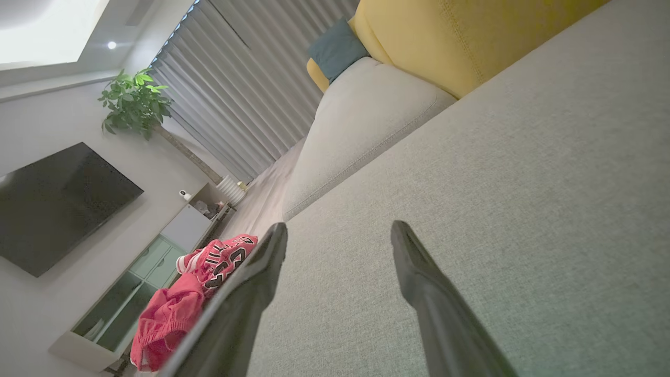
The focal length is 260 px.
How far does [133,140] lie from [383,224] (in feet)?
12.359

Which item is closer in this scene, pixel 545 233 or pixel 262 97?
pixel 545 233

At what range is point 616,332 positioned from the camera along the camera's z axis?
0.117m

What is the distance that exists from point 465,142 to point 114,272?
2867 mm

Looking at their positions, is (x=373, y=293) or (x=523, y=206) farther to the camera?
(x=373, y=293)

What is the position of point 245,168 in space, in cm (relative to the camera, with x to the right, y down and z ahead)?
(-145.8, -65.7, 416.6)

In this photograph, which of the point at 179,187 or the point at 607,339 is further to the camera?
the point at 179,187

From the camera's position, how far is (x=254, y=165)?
13.548ft

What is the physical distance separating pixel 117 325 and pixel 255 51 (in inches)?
130.82

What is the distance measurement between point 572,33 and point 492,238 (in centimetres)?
34.7

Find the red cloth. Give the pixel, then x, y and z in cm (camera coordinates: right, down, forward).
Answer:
[165, 320], at (-29.4, 19.1, 43.7)

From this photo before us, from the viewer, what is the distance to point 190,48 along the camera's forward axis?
10.913ft

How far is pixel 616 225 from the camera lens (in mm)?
142

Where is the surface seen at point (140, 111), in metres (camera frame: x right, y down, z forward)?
(-2.265, -1.142, 2.932)

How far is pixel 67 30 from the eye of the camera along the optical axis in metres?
2.237

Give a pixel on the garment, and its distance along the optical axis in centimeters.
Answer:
(227,259), 55.4 centimeters

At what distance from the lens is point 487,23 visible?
43.3 cm

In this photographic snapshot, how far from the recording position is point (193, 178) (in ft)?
11.271

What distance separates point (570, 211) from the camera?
0.538 feet
